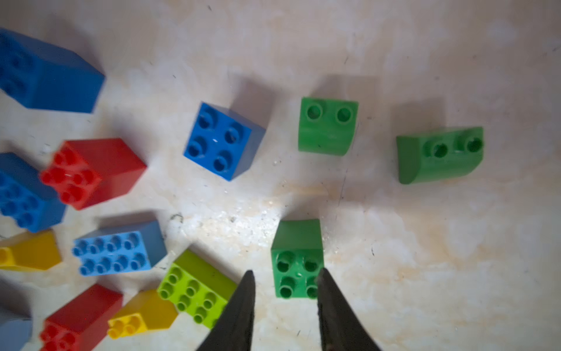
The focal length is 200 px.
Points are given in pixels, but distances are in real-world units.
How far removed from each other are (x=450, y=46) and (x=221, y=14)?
5.92 inches

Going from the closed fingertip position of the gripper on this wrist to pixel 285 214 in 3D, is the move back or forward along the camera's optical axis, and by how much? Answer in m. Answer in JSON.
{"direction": "forward", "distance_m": 0.059}

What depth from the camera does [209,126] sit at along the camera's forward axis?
0.106 meters

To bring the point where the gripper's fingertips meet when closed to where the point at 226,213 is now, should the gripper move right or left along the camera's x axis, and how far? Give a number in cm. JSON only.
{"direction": "left", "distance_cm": 4.6}

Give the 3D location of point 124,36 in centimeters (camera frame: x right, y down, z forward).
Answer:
(-11.7, -9.4, 14.5)

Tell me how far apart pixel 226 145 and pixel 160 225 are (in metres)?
0.111

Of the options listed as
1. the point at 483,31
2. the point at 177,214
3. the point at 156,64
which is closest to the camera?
the point at 483,31

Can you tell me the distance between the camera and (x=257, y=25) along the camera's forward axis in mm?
133

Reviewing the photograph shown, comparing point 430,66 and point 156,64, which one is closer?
point 430,66

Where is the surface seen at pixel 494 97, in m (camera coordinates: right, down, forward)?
(0.135, -0.044, 0.124)

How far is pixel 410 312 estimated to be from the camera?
0.513 ft

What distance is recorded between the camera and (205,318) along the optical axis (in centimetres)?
15.6

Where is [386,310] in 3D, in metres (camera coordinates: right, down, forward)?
(0.084, 0.104, 0.158)

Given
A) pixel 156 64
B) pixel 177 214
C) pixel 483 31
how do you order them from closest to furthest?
pixel 483 31
pixel 156 64
pixel 177 214

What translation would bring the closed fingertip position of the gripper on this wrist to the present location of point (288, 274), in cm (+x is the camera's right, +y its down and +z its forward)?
(0.3, 0.5, 2.0)

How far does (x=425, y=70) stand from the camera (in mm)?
126

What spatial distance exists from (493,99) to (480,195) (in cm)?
6.0

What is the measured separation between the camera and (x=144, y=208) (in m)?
0.168

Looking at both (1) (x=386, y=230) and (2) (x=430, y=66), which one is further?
(1) (x=386, y=230)

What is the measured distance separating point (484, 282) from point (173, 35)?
28.4 cm

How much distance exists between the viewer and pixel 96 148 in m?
0.136

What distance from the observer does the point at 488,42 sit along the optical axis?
120 mm

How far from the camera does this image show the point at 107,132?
16.0 centimetres

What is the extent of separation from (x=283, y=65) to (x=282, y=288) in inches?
5.33

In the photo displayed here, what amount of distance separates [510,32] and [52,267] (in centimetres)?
40.6

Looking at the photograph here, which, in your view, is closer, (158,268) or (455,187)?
(455,187)

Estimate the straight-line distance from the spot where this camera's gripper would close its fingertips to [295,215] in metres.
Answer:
0.062
